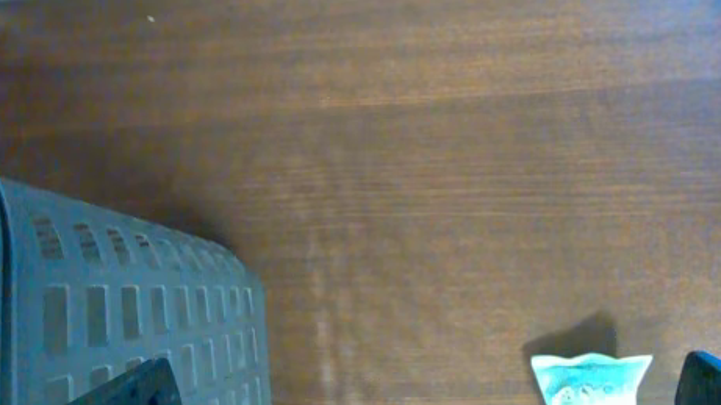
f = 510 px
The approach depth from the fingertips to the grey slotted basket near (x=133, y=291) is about 15 centimeters.
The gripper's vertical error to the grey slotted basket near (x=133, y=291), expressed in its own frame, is 9 centimeters down.
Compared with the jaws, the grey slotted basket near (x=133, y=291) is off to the left.
